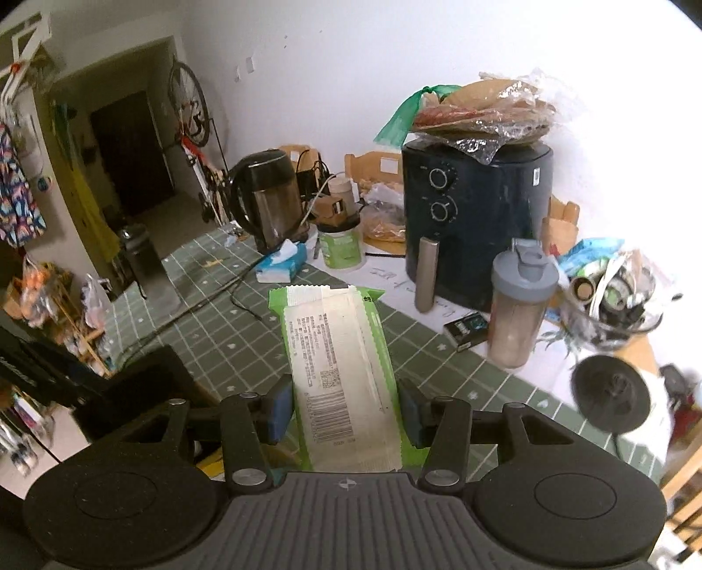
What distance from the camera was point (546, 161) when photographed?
0.405 metres

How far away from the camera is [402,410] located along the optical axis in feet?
0.408

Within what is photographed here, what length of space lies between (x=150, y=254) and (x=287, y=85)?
101.4 cm

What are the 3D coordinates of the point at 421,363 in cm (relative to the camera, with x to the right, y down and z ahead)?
(11.2, 9.0, 48.2)

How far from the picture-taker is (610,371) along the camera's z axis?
0.371 metres

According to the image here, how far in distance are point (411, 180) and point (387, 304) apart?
0.748 ft

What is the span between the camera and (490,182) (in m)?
0.399

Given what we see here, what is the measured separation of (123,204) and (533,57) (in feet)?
15.533

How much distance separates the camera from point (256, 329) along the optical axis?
0.601m

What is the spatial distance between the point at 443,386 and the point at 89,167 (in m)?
4.725

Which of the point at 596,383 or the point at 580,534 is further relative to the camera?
the point at 596,383

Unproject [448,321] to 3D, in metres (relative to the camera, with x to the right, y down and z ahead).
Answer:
(0.173, 0.030, 0.544)

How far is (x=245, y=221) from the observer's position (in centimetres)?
76.8

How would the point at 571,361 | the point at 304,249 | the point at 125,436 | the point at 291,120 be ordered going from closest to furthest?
the point at 125,436 < the point at 571,361 < the point at 304,249 < the point at 291,120

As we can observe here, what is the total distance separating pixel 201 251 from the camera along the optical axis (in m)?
0.931

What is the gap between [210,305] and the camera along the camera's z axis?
688mm

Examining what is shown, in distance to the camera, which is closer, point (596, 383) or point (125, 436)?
point (125, 436)

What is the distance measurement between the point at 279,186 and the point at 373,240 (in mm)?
262

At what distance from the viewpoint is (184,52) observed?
1.840m

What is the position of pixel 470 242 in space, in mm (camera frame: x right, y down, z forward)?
(187, -93, 467)

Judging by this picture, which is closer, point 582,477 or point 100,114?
point 582,477

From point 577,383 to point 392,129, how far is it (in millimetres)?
430

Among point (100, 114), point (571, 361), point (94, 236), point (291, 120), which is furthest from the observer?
point (100, 114)
